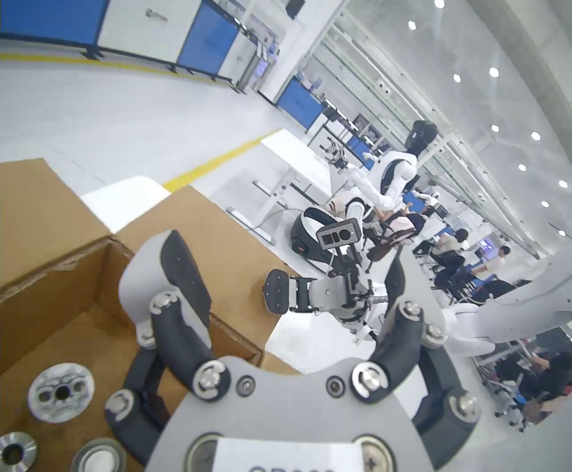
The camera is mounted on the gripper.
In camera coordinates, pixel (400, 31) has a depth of 4.7 m.
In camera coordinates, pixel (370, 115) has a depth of 5.7 m.
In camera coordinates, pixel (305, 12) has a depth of 4.4 m.
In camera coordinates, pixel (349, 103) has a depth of 5.7 m.
